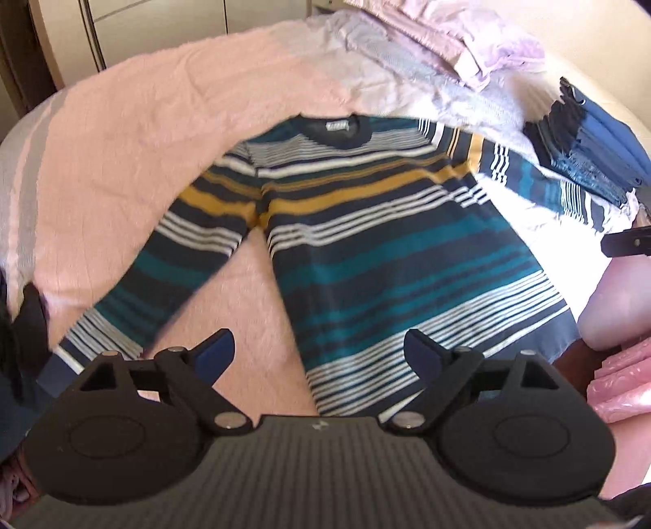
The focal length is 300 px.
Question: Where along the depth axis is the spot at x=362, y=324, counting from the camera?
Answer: 36.3 cm

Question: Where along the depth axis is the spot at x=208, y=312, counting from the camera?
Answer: 36.9 cm

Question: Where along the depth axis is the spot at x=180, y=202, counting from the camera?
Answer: 46.4 cm

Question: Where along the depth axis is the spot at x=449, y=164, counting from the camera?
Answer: 53.7 cm

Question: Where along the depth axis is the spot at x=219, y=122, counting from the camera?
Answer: 60.6 cm

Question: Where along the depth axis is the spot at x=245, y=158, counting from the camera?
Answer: 52.5 cm

